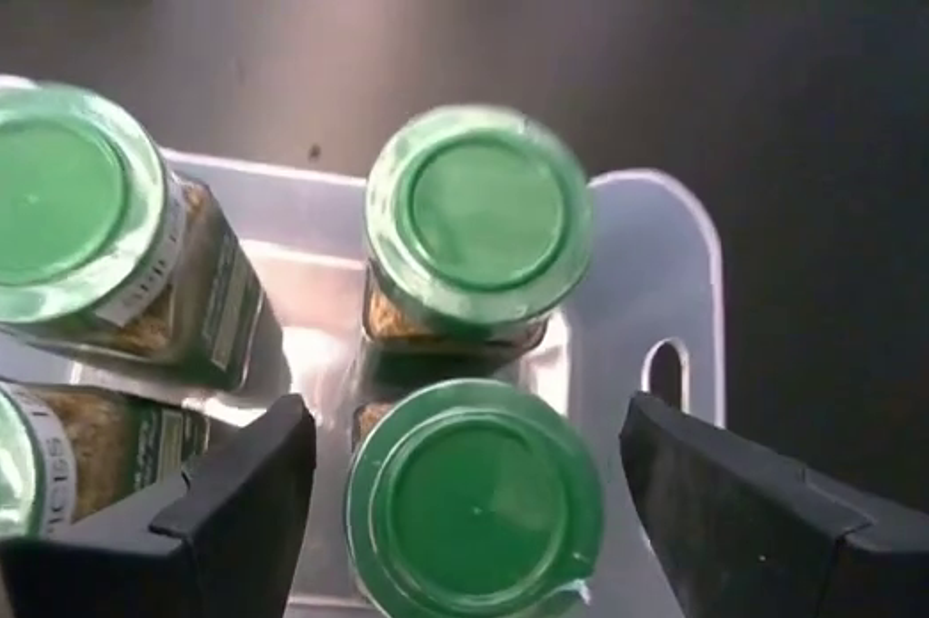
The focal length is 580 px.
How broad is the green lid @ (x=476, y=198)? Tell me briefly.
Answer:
The breadth of the green lid @ (x=476, y=198) is about 41 mm.
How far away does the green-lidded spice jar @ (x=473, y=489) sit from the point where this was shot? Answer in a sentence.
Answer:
The green-lidded spice jar @ (x=473, y=489) is at a depth of 94 mm.
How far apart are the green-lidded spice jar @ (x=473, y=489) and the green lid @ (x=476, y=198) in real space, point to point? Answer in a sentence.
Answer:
A straight line from the green-lidded spice jar @ (x=473, y=489) to the green lid @ (x=476, y=198) would be 51 mm long.
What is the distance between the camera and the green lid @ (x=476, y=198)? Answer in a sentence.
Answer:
From the look of it, the green lid @ (x=476, y=198) is 104 mm from the camera.
